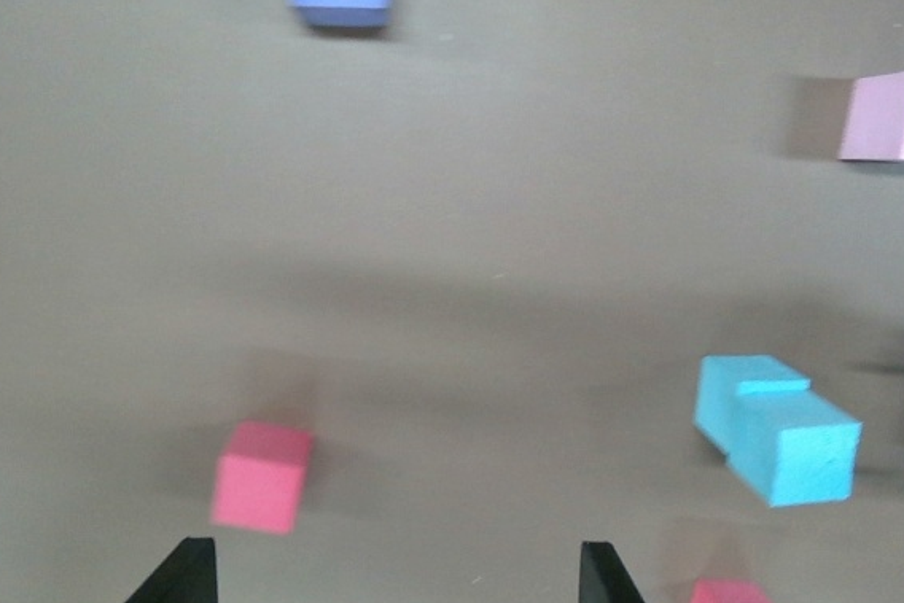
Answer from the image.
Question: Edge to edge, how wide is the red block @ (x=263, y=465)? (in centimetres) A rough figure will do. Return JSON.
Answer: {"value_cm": 7}

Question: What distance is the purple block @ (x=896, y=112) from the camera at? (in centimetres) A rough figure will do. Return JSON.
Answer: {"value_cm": 43}

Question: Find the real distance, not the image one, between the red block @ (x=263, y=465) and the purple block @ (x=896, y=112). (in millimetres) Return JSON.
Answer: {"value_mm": 523}

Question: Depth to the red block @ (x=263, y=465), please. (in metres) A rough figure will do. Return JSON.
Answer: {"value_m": 0.46}

